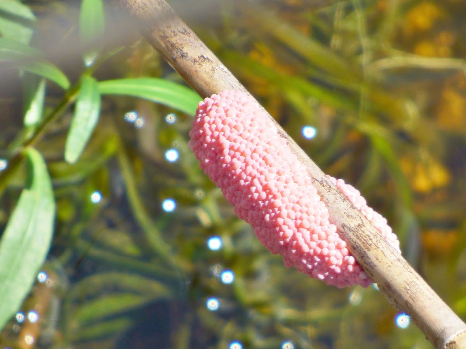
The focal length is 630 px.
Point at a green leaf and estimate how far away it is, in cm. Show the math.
Position in the image: (154, 91)
Edges: (99, 82), (200, 100)
Apparent span = √((200 - 99)² + (100 - 82)²) = 103 px
Actual span ≈ 2.3 cm
Distance from the camera = focal length × actual span / apparent span = 630 × 2.3 / 103 = 14.1 cm
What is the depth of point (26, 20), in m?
0.138
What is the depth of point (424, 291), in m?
0.083
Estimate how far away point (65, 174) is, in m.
0.187
